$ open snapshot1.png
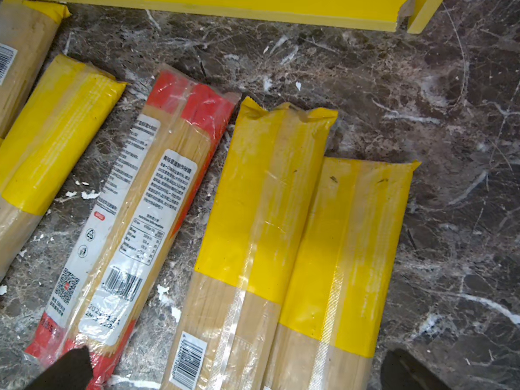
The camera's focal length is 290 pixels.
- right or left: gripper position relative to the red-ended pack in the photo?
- Right.
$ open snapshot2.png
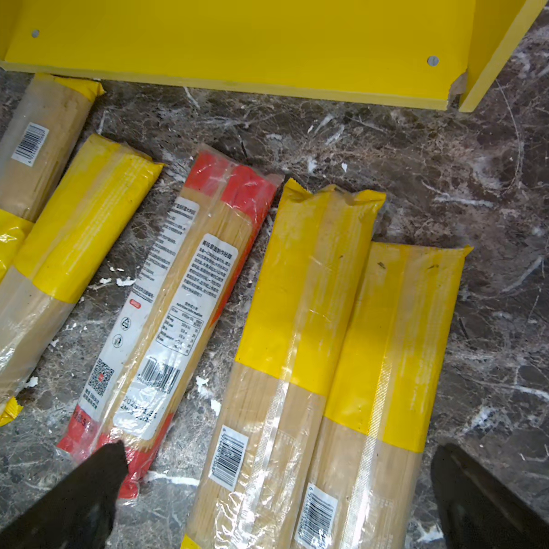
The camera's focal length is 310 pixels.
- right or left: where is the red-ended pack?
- Left.
